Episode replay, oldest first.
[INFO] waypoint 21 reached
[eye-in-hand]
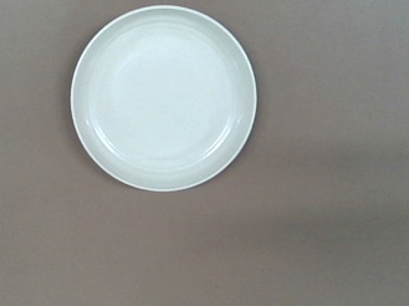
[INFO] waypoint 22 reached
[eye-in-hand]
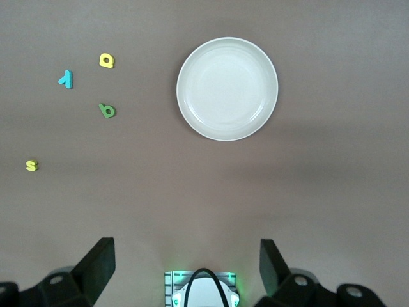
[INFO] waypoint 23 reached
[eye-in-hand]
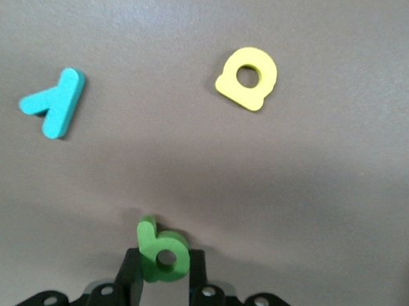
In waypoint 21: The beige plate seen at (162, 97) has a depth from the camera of 53.2 cm.
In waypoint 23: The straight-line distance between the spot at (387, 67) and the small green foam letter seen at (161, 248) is 13.9 cm.
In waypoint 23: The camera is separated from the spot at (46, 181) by 15.8 cm.
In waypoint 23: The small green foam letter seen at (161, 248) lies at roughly 14.9 cm from the camera.
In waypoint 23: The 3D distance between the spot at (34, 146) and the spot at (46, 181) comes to 1.9 cm.
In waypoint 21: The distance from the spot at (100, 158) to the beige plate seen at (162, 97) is 9.6 cm.
